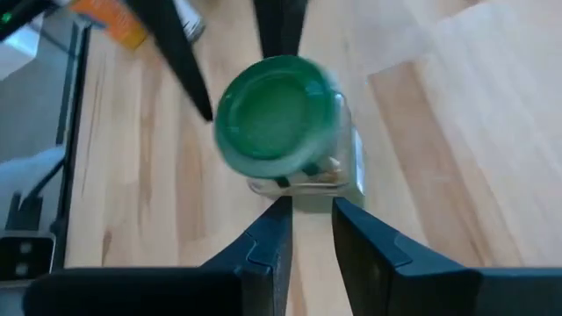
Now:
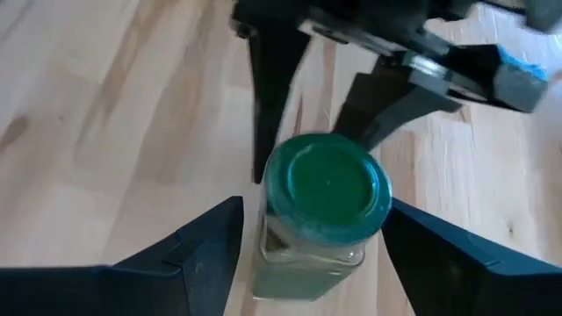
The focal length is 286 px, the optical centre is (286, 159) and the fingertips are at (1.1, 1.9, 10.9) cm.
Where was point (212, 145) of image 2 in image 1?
[221, 186]
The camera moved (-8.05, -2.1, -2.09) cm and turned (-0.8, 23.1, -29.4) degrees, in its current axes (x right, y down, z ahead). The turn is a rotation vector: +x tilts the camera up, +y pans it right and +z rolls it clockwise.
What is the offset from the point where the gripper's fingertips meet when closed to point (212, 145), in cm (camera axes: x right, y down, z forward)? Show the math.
Match in image 1: (221, 186)
Lens distortion: small
Corrected for the turn = (221, 186) rotated by (0.8, -23.1, 29.4) degrees = (79, 111)
Shift in x = 79 - 212 = -133 px
Pixels from centre = 79 - 286 = -207 px
Depth = (focal length * move right - pixels from centre * move ahead) / shift = (286 * (-8.05) - (-207) * (-2.09)) / (-133) = (-2302.3 - 432.63) / (-133) = -2734.93 / (-133) = 20.6 cm
Right of the camera = (x - centre x) * depth / focal length = (212 - 286) * 20.6 / 286 = -5.3 cm
Down from the camera = (y - centre y) * depth / focal length = (145 - 159) * 20.6 / 286 = -1.0 cm
From the fingertips = (right, down, depth) - fingertips = (-5.3, -1.0, 20.6) - (1.1, 1.9, 10.9) = (-6.4, -2.9, 9.7) cm
Is that point where the fingertips would close? no
